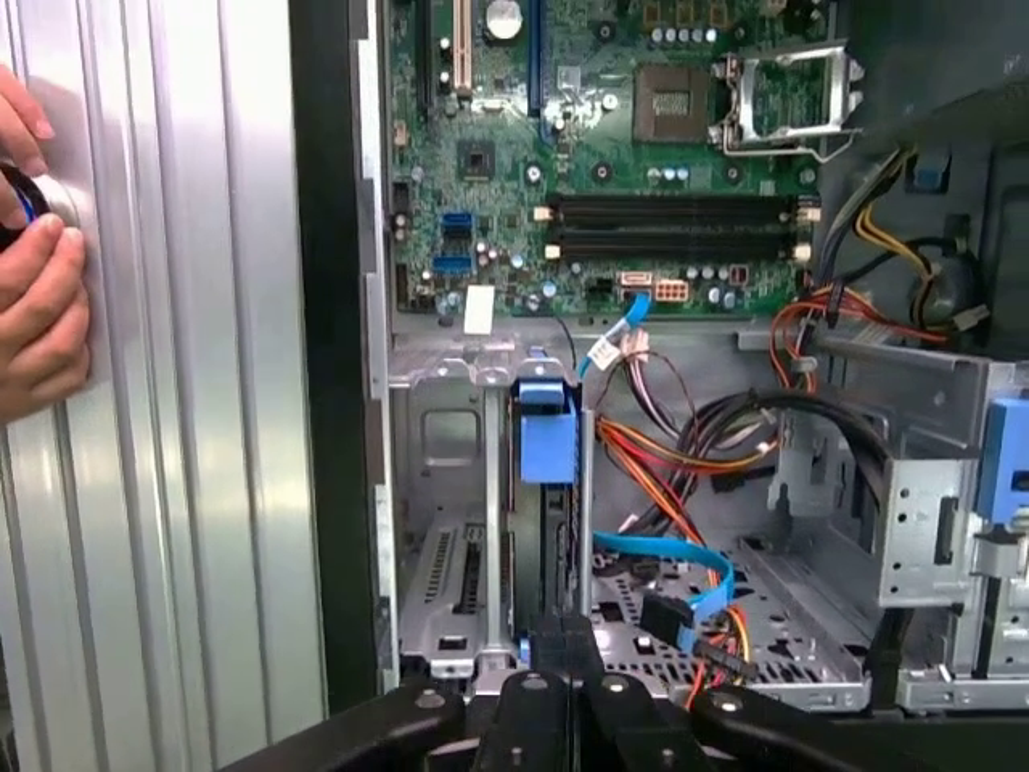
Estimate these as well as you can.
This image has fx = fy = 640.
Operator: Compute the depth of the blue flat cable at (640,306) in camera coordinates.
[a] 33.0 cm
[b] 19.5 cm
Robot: a
